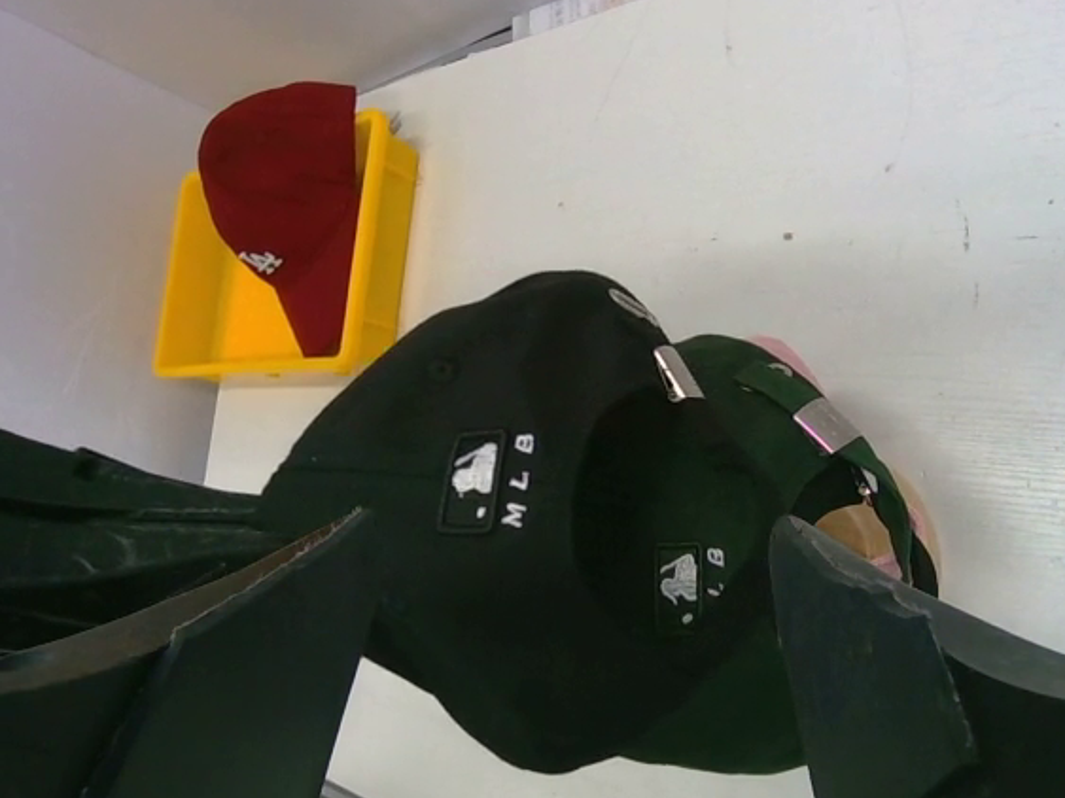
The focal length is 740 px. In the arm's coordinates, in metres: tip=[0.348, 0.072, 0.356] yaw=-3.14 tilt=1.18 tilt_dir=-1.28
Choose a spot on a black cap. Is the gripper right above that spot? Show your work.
Black cap: pixel (574, 526)
Going straight down, the gripper lands at: (927, 577)
Error right in the picture ≈ -0.029 m
Error up in the picture ≈ 0.005 m
Picture right, in the arm's axes = (cos(yaw), sin(yaw)) = (cos(-3.14), sin(-3.14)) = (-1.000, -0.002)
Picture up, in the arm's axes = (-sin(yaw), cos(yaw)) = (0.002, -1.000)
Move = error right × picture right + error up × picture up = -0.029 × (-1.000, -0.002) + 0.005 × (0.002, -1.000) = (0.029, -0.005) m
Goal = tip + move = (0.348, 0.072) + (0.029, -0.005) = (0.377, 0.067) m
Distance to move = √(0.029² + (-0.005)²) = 0.029 m
Lined up (within 0.02 m)? 0.029 ≥ 0.02, so no
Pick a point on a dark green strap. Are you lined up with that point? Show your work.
Dark green strap: pixel (776, 381)
Going straight down, the gripper lands at: (927, 577)
Error right in the picture ≈ -0.011 m
Error up in the picture ≈ 0.069 m
Picture right, in the arm's axes = (cos(yaw), sin(yaw)) = (cos(-3.14), sin(-3.14)) = (-1.000, -0.002)
Picture up, in the arm's axes = (-sin(yaw), cos(yaw)) = (0.002, -1.000)
Move = error right × picture right + error up × picture up = -0.011 × (-1.000, -0.002) + 0.069 × (0.002, -1.000) = (0.011, -0.069) m
Goal = tip + move = (0.348, 0.072) + (0.011, -0.069) = (0.359, 0.003) m
Distance to move = √(0.011² + (-0.069)²) = 0.070 m
Lined up (within 0.02 m)? 0.070 ≥ 0.02, so no
